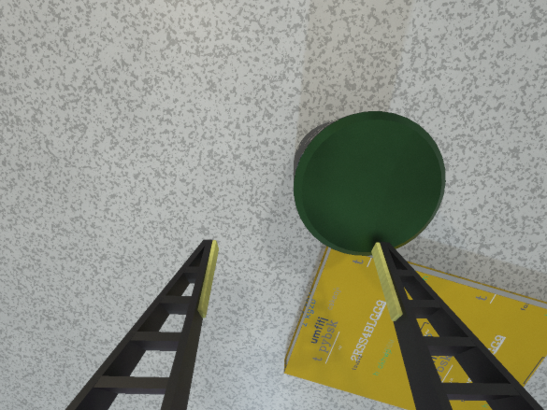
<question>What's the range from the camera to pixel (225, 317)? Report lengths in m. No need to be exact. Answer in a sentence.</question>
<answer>The distance between the lens and pixel (225, 317) is 0.28 m.</answer>
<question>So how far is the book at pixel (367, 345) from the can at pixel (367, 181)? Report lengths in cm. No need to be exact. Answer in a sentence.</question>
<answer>The distance from the book at pixel (367, 345) to the can at pixel (367, 181) is 21 cm.</answer>
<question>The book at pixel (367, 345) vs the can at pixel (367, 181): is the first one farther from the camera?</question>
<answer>yes</answer>
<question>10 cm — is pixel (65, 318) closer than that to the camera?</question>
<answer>no</answer>
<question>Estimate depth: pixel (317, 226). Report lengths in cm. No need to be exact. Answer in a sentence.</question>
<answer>Along the camera's viewing axis, pixel (317, 226) is 13 cm out.</answer>
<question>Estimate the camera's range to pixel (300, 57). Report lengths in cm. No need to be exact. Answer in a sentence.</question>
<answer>Pixel (300, 57) has a depth from the camera of 20 cm.</answer>
